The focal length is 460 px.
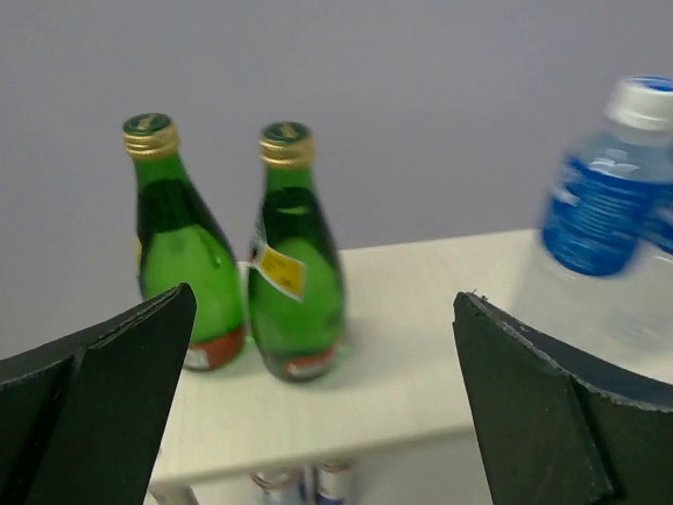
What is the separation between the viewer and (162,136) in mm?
240

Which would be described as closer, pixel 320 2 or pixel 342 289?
pixel 342 289

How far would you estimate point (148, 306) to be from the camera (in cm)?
12.5

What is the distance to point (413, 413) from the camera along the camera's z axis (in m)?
0.321

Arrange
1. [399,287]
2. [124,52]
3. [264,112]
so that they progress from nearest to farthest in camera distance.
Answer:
1. [399,287]
2. [124,52]
3. [264,112]

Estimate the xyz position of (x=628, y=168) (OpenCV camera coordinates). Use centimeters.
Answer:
(16.8, -4.9, 25.7)

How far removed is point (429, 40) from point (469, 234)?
0.308 m

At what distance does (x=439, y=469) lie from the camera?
569mm

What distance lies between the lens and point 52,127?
1.616 ft

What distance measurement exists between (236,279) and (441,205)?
411 mm

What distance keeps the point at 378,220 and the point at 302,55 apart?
10.05 inches

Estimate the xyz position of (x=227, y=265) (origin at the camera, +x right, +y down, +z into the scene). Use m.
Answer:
(-0.074, 0.009, 0.310)

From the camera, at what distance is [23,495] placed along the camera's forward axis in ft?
0.242

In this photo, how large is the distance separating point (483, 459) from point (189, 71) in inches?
18.84

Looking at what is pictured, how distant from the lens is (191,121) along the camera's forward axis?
515 mm

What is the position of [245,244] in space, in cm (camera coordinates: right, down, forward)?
(-12.8, -1.1, 63.9)

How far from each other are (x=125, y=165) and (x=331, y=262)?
365mm

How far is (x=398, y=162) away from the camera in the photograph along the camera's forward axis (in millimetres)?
599

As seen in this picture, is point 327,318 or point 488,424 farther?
point 327,318

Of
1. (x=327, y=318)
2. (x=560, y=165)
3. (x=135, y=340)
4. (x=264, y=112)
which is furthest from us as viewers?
(x=560, y=165)

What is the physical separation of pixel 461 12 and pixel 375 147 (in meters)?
0.179

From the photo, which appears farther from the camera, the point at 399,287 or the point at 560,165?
the point at 560,165

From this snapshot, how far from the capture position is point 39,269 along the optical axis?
1.978 feet
